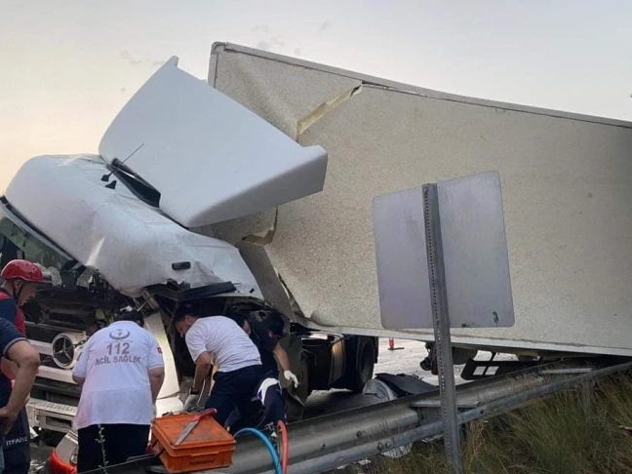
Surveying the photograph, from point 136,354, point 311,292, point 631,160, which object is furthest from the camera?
point 631,160

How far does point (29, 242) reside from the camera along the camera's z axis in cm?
499

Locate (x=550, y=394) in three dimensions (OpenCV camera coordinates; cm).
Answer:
(170, 114, 460)

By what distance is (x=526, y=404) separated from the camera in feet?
14.2

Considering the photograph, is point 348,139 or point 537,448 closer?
point 537,448

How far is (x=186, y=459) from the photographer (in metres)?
2.37

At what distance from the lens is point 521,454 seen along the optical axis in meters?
3.84

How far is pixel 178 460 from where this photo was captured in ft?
7.75

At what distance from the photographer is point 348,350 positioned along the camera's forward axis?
8121mm

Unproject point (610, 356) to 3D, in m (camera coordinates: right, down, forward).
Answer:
(2.61, 1.06, 5.63)

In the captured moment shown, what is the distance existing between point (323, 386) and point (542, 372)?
3108mm

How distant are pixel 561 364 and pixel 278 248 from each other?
2.51 m

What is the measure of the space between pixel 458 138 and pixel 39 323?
3.87 meters

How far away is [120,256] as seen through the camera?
439cm

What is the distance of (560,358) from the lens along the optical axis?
5.55 meters

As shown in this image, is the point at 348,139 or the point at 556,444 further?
the point at 348,139

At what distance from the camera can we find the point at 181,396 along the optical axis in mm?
4554

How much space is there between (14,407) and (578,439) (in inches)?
126

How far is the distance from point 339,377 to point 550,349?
3.20 m

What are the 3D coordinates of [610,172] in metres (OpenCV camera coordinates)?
(2.73, -0.60, 5.90)

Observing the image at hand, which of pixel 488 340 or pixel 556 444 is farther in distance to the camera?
pixel 488 340

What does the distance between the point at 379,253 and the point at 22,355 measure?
176 cm

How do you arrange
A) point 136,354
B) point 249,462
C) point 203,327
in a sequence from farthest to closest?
1. point 203,327
2. point 136,354
3. point 249,462
